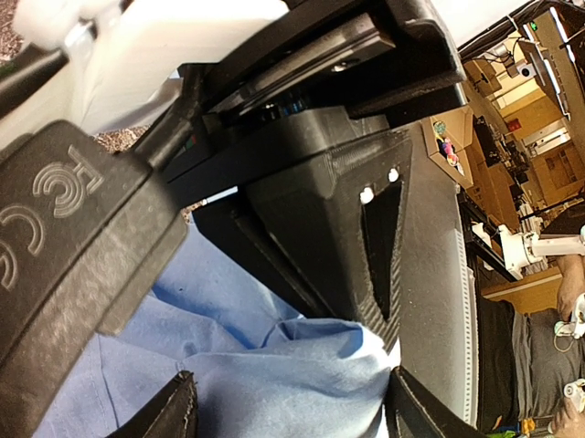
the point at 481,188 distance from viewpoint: 72.3 inches
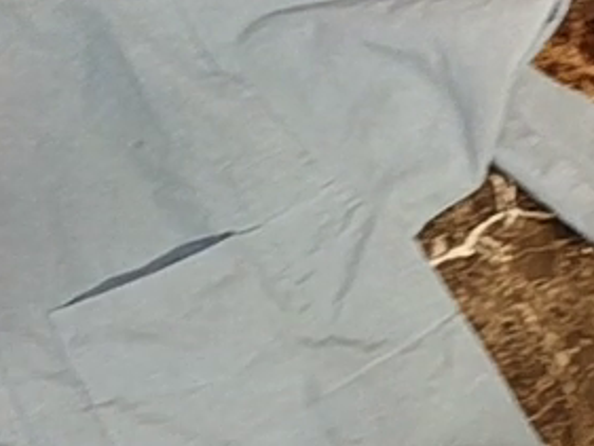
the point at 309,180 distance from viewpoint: 14.3 inches
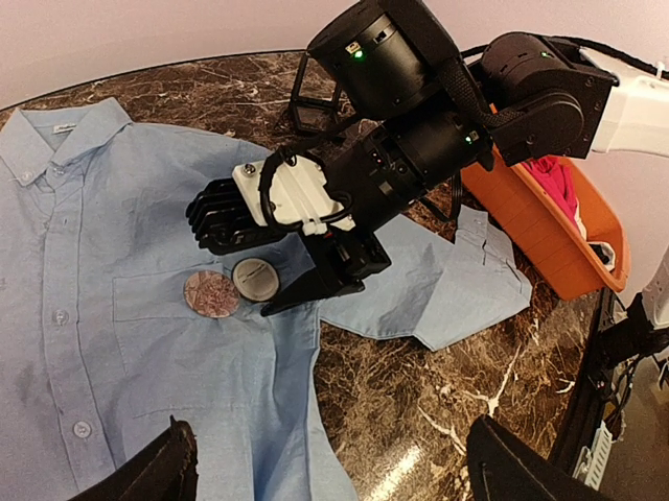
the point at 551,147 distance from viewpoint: 6.5 inches
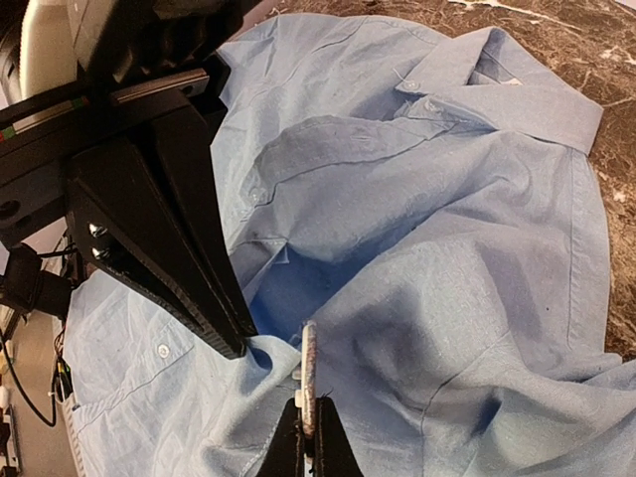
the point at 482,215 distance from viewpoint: 6.4 inches
